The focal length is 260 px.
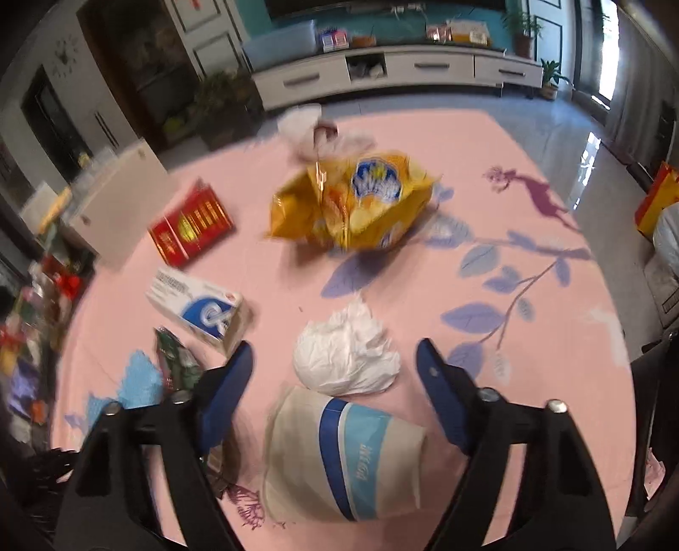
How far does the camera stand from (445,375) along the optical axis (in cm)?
8.4

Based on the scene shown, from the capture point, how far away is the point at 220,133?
1.411m

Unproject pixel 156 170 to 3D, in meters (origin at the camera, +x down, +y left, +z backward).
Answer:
(-0.175, 0.301, -0.335)

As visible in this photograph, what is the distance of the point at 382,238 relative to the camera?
17.3 cm

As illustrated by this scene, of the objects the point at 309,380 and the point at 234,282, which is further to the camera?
the point at 234,282

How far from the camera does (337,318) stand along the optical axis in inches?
6.58

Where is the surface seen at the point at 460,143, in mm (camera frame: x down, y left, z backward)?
(-176, -164, -288)

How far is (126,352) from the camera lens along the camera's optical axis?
219 millimetres

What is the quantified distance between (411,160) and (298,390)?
20.0 centimetres

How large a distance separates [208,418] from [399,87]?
186.9 centimetres

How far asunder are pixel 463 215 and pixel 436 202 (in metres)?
0.030

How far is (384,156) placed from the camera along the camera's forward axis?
0.647ft

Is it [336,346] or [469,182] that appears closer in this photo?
[336,346]

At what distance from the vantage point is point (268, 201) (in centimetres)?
29.4

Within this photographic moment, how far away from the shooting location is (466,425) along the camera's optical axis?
6.3cm

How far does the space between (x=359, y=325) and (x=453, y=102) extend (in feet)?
5.585

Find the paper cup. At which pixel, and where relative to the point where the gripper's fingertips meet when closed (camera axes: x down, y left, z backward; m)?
(344,460), offset (0.057, -0.003, 0.021)

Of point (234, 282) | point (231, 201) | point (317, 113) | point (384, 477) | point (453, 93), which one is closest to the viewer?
point (384, 477)
